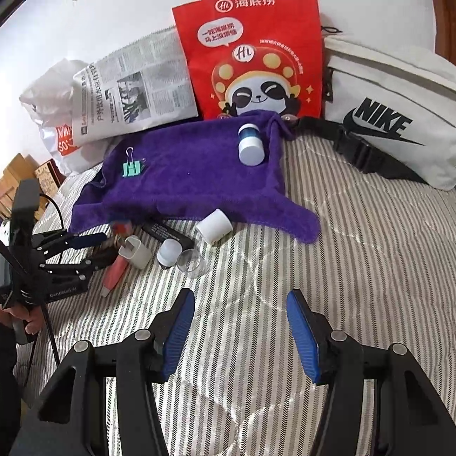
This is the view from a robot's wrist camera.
<question>Is the white roll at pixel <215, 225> too wide for gripper fingers that max out at 3.1 in?</question>
<answer>no</answer>
<question>The spot occupied by the white roll at pixel <215, 225> is where the red panda bag at pixel <254, 54> needs to end up; what move in the camera's left/right, up/down and forward/back directions gets it there? Report lengths in inches.</question>
<answer>left by 2, down by 11, back by 1</answer>
<question>Using the purple towel at pixel <194, 173> as the anchor, which vertical direction in the image is the red panda bag at pixel <254, 54>? Answer up or down.</question>
<answer>up</answer>
